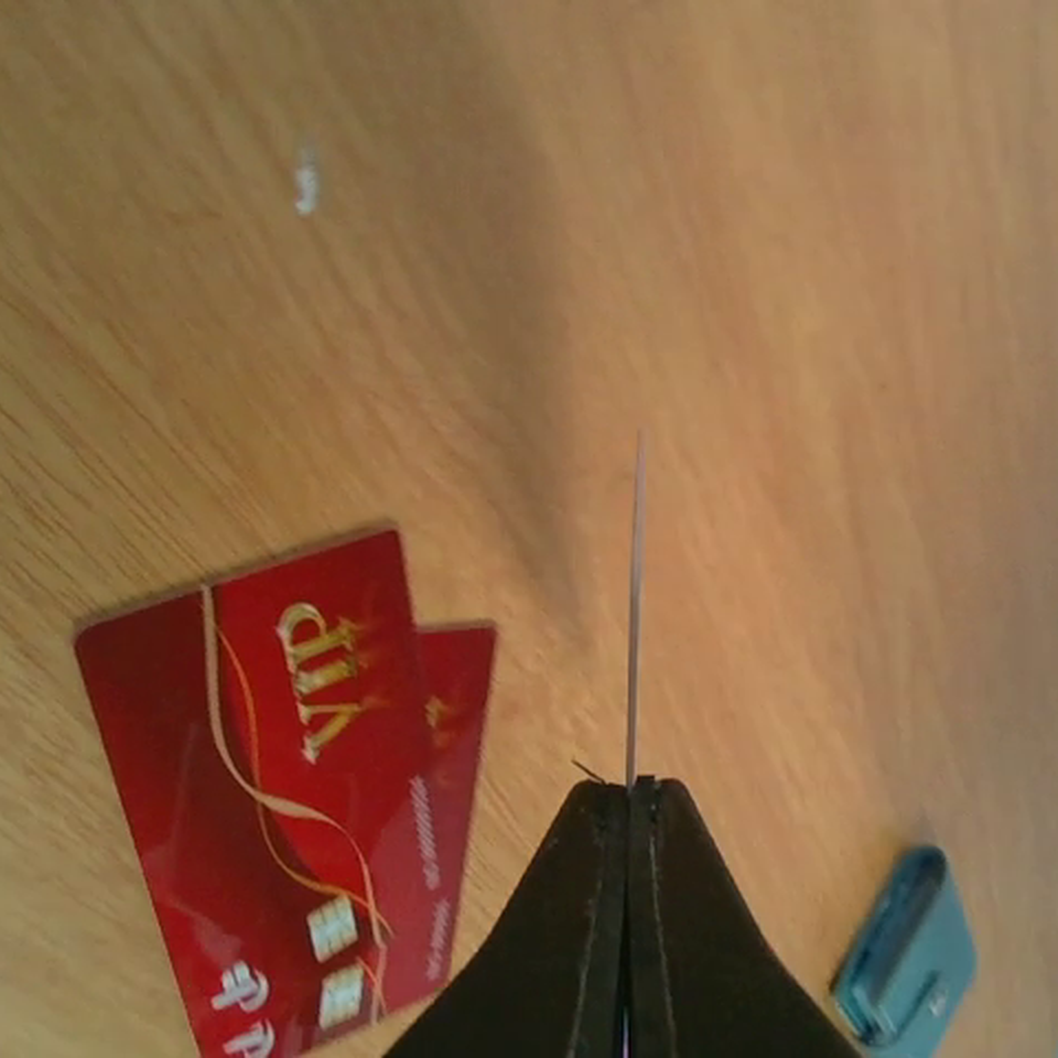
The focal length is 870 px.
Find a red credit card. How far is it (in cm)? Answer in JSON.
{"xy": [283, 737], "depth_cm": 14.8}
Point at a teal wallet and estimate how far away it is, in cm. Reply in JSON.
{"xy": [909, 964], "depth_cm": 35.3}
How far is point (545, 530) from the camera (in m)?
0.18
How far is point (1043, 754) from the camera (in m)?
0.51
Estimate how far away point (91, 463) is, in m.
0.12
